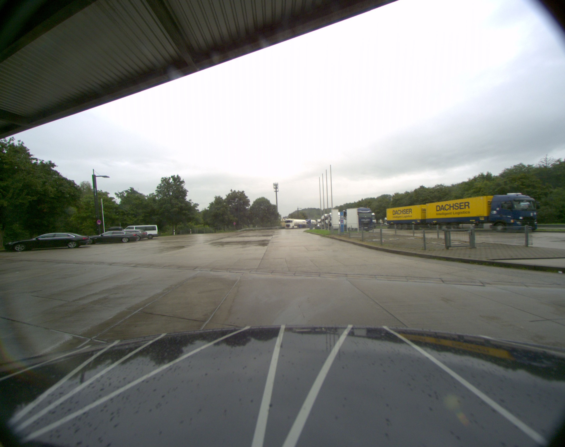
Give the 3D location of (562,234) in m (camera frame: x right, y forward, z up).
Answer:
(23.95, 17.07, -0.74)

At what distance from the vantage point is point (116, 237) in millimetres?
21998

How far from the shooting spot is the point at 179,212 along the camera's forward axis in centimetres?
4356

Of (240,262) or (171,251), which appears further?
(171,251)

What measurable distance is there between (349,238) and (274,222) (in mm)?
56347

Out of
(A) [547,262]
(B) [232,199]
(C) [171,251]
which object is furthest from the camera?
(B) [232,199]

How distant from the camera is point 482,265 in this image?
6405mm

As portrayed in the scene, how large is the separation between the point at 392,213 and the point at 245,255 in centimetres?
3423

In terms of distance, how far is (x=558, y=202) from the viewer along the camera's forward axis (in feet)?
101

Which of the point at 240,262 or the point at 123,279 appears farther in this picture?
the point at 240,262

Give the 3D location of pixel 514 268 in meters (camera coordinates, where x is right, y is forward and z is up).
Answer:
(6.79, 5.84, -1.27)

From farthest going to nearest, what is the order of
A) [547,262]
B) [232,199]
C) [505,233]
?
[232,199]
[505,233]
[547,262]

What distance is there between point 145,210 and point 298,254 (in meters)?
41.9

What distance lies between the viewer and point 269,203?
6560cm

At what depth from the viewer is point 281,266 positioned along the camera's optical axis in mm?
7749

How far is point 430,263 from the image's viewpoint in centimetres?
749

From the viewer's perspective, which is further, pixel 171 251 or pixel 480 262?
pixel 171 251

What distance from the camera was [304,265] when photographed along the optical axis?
7814 mm

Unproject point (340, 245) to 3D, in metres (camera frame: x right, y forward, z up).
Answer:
(4.08, 14.28, -1.41)

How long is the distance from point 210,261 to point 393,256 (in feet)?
28.1

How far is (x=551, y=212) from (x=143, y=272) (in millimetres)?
50621

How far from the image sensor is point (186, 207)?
143ft

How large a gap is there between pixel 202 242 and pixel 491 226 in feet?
100
